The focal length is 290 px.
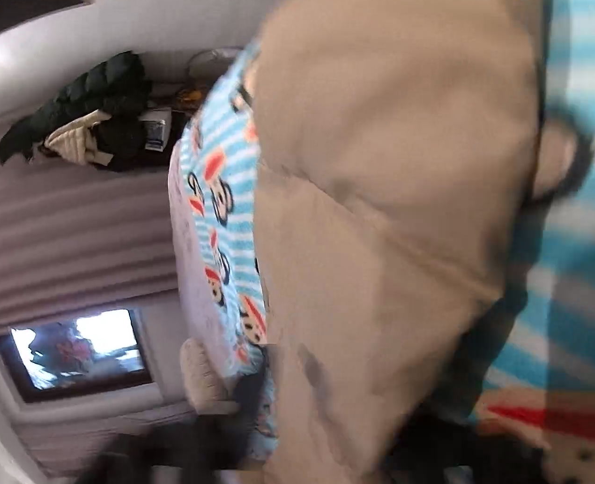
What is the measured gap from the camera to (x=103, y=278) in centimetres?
143.0

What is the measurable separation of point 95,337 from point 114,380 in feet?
1.285

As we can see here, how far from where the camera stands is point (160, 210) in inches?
64.43

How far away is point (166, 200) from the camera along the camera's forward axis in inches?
65.08

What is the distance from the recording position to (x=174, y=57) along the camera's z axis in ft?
3.733

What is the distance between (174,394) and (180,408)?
0.389ft

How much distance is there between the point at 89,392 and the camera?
5.557ft

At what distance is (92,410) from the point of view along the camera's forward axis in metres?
1.533

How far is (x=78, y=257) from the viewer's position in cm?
132.9

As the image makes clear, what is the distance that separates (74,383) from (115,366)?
1.495 ft

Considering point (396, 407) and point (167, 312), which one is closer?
point (396, 407)

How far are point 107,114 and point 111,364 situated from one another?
1.871 meters

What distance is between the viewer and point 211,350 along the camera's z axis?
727mm

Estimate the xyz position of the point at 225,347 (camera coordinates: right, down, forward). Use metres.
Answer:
(-0.151, 0.214, 0.551)

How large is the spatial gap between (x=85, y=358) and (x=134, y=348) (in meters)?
0.476

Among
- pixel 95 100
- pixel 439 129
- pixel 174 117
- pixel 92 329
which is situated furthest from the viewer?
pixel 92 329

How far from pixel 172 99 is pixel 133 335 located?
5.447ft

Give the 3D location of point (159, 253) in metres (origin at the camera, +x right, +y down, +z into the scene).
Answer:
(-0.862, 0.054, 1.653)

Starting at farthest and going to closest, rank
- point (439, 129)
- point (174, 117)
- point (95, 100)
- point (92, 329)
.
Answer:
point (92, 329), point (174, 117), point (95, 100), point (439, 129)

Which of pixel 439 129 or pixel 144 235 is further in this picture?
pixel 144 235

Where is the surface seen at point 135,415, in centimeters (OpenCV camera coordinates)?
(-127.4, 126.8, 165.0)

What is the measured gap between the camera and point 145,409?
1.736 m

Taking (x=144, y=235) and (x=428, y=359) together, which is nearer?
(x=428, y=359)
